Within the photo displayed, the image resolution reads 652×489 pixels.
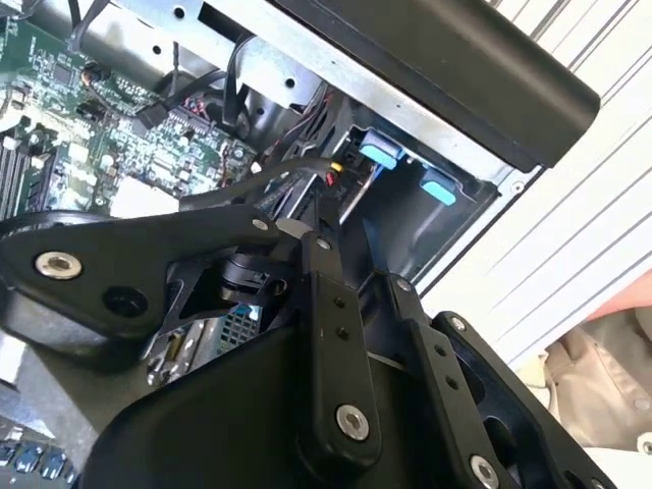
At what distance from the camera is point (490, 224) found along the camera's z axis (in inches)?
6.93

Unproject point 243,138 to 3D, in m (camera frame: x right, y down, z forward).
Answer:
(-0.062, -0.081, 0.309)

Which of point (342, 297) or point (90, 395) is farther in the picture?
point (342, 297)

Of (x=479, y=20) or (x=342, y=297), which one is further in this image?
(x=479, y=20)

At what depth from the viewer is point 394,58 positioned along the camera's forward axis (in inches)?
5.46

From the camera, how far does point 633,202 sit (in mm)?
353

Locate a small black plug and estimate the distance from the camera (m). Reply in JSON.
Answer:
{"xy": [331, 168], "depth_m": 0.173}

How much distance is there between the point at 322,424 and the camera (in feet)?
0.200

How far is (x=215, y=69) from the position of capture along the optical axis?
288 millimetres

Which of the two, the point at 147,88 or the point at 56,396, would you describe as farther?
the point at 147,88

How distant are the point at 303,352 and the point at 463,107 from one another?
113 mm

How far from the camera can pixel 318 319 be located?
0.270ft

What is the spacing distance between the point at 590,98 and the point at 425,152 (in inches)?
2.47

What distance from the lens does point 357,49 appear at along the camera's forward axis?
0.450ft

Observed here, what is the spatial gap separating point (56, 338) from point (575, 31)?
352mm

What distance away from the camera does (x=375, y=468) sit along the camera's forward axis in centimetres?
6.5

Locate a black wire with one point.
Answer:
(239, 185)

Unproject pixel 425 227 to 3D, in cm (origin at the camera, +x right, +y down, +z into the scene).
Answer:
(5.5, -0.9, 22.1)

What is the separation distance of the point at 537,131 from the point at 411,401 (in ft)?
0.391
